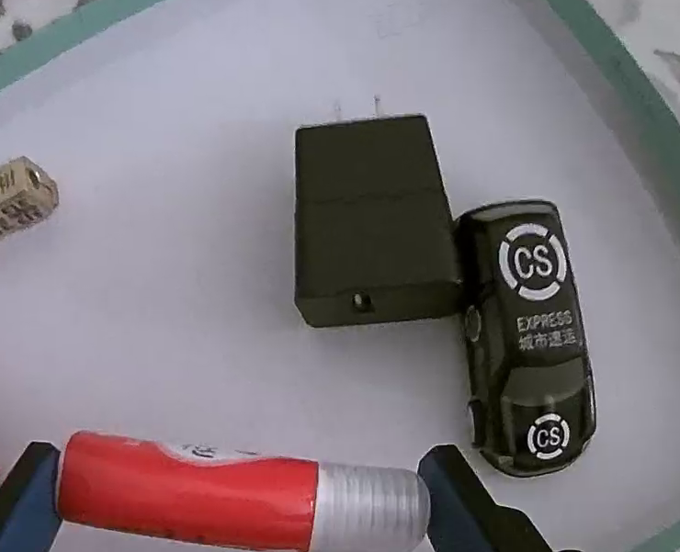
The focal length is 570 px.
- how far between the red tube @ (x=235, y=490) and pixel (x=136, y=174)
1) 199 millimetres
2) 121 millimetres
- 2
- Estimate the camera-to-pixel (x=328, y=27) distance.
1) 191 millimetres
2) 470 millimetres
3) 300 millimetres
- 1
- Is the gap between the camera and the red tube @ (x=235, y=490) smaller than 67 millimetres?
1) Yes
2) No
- 2
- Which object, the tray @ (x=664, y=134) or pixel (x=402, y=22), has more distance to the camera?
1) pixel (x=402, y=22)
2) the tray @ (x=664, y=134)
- 1
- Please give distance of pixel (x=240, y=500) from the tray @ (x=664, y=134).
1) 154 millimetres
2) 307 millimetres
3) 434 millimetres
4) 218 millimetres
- 1
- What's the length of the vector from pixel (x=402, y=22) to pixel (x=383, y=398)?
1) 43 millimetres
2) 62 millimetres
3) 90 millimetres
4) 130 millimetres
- 4
